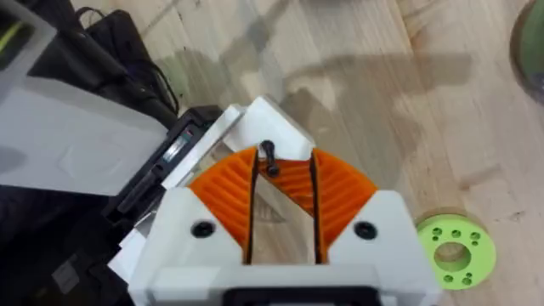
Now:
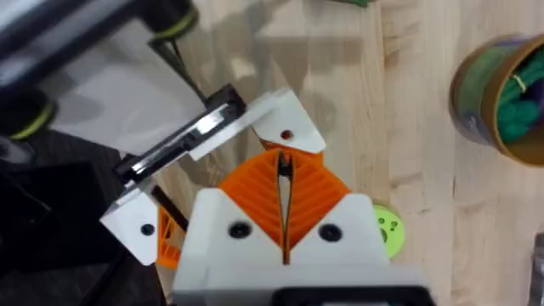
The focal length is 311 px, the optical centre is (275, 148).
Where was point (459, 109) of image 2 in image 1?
[526, 74]
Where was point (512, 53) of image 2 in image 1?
out of view
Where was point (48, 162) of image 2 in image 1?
hidden
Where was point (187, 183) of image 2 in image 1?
hidden
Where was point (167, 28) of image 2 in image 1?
moved
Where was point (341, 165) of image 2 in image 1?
[389, 172]
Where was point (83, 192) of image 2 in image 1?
hidden
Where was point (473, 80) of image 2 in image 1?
[531, 32]
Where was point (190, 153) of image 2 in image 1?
[162, 184]
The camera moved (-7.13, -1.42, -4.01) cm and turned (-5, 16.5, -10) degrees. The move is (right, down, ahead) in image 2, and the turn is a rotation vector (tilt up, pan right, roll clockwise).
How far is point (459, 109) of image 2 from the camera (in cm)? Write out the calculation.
Same point in image 1: (526, 74)
Lens distortion: small
Without the rotation = (526, 74) rotated by (5, -16.5, 10) degrees = (416, 91)
Shift in x = 416 - 459 = -43 px
Pixels from centre = 416 - 275 = 141 px
Depth = (focal length × move right - pixels from centre × move ahead) / shift = (311 × (-7.13) - 141 × (-4.01)) / (-43) = (-2217.43 - (-565.41)) / (-43) = -1652.02 / (-43) = 38.4 cm
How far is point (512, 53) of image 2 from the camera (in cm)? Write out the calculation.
Same point in image 1: out of view, so can't triangulate
Depth by eye ≈ 30.2 cm
